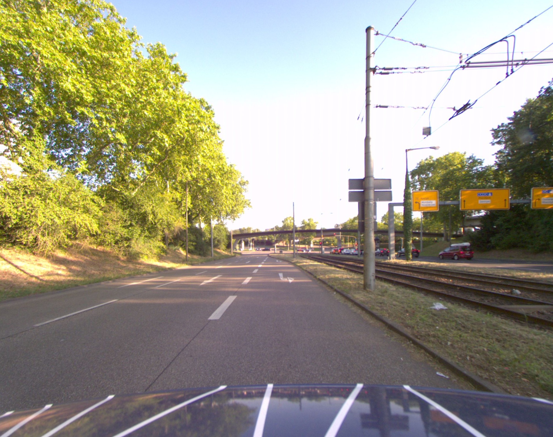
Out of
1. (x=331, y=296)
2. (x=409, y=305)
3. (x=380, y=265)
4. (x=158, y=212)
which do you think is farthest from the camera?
(x=158, y=212)

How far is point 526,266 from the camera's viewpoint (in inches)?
801

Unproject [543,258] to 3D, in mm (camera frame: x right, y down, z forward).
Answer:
(28656, 4472, 28923)

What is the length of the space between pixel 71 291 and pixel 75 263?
667 centimetres

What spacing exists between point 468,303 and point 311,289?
503 cm

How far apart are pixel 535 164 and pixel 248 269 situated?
36060 mm

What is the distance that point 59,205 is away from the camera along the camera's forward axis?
16.6 metres

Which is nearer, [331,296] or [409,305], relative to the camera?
[409,305]

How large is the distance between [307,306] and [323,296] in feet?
5.35

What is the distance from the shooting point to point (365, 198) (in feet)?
27.3

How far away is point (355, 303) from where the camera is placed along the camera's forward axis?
6.94m

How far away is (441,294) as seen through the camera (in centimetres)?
902

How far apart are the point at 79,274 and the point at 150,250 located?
11751 millimetres

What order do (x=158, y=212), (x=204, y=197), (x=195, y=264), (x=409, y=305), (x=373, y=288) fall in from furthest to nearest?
(x=204, y=197) > (x=195, y=264) > (x=158, y=212) > (x=373, y=288) > (x=409, y=305)

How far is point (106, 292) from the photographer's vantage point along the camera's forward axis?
10981 millimetres

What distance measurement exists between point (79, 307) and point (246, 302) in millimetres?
5301

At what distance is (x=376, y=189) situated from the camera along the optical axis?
864 centimetres

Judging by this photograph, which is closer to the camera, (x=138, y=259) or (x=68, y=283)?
(x=68, y=283)

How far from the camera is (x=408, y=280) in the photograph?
499 inches

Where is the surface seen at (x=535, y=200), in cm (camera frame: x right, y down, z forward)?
(2461, -153, 2633)

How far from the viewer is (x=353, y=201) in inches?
338

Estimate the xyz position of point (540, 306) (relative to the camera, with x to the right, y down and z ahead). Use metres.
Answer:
(7.17, 2.42, 7.16)

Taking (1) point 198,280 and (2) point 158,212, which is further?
(2) point 158,212
